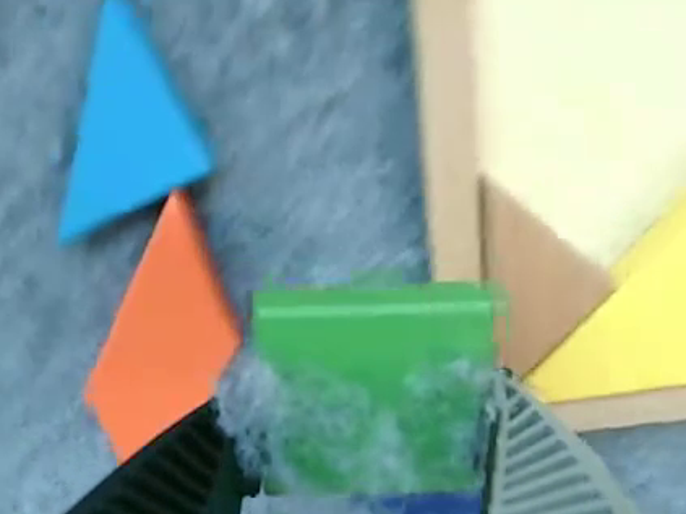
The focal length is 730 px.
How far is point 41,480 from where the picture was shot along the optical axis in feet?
0.562

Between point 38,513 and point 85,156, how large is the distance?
9.5 cm

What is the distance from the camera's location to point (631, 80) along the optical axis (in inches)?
5.33

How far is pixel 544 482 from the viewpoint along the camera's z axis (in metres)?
0.098

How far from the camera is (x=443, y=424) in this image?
116 millimetres

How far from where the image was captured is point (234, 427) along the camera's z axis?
4.47 inches

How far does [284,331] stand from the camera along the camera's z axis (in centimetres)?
11.3

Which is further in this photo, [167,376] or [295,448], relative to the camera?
[167,376]

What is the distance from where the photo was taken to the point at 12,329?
156 millimetres

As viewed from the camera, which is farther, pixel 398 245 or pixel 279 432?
pixel 398 245

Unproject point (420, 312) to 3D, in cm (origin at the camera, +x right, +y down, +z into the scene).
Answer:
(1.2, 0.8, 11.2)

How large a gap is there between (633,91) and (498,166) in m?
0.027

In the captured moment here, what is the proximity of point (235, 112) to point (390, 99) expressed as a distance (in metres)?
0.029

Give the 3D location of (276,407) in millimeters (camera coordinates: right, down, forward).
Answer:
(-10, 24, 113)

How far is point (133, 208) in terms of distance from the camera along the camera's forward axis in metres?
0.139

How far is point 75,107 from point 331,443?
3.10 inches

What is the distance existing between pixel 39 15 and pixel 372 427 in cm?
9.3

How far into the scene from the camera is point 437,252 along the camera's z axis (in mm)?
140

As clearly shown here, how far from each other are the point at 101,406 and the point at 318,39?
0.087 meters

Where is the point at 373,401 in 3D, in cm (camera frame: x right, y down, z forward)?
(0.5, 2.3, 11.5)
